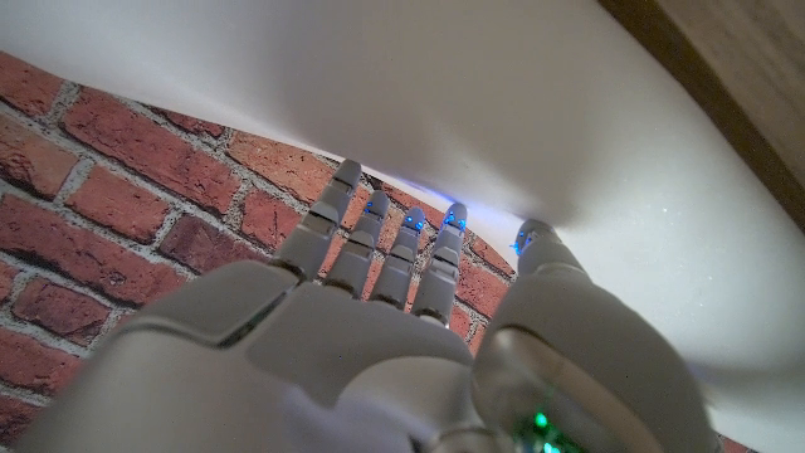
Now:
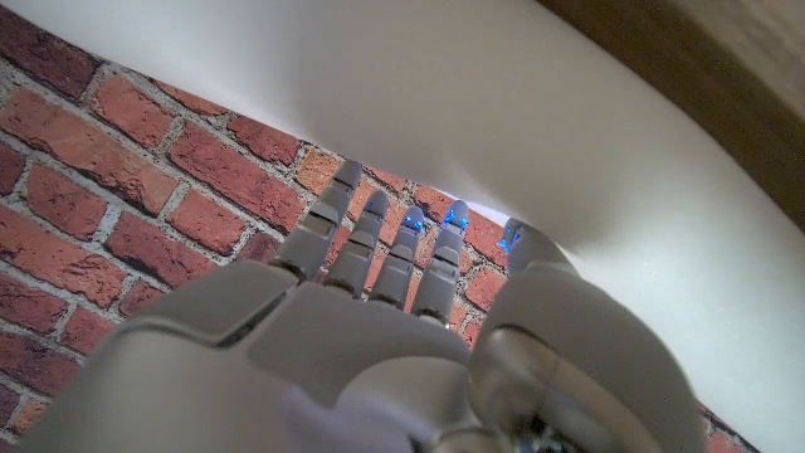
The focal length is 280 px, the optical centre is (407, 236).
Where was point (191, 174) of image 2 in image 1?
[95, 148]
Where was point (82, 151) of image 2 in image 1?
out of view
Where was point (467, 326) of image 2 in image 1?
hidden
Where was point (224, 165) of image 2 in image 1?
[137, 137]
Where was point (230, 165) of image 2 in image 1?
[145, 137]
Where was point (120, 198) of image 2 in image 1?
[1, 178]
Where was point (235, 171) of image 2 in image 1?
[152, 144]
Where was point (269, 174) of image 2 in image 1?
[195, 147]
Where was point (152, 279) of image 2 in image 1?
[54, 275]
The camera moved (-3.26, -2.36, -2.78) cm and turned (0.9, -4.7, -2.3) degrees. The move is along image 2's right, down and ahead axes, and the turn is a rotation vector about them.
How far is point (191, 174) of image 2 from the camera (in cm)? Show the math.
Match in image 1: (95, 148)
Lens distortion: small
With the camera's turn undone = (95, 148) rotated by (-0.9, 4.7, 2.3) degrees = (147, 149)
Parallax in x = 147 - 191 = -44 px
Pixels from centre = 147 - 407 = -260 px
Depth = (focal length · move right - pixels from centre · move ahead) / parallax = (280 · (-3.26) - (-260) · (-2.78)) / (-44) = (-912.8 - 722.8) / (-44) = -1635.6 / (-44) = 37.2 cm
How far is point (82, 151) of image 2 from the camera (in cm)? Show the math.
Match in image 1: out of view, so can't triangulate
Depth ≈ 34.6 cm
